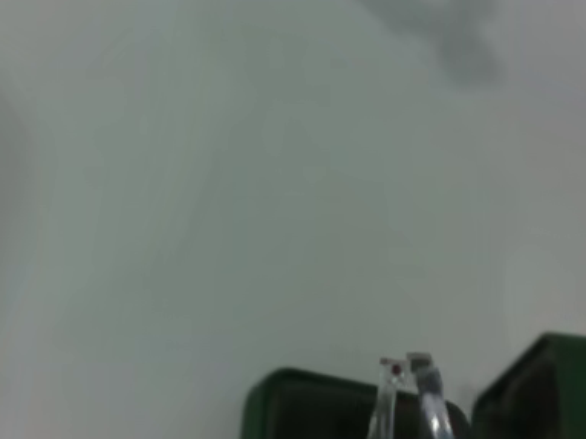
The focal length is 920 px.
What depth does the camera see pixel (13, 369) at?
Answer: around 0.241 metres
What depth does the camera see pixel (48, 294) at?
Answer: around 0.254 metres
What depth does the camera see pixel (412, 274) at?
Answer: around 0.311 metres
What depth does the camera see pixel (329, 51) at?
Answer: around 0.341 metres
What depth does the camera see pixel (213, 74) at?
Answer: around 0.315 metres
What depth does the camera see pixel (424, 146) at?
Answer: around 0.340 metres
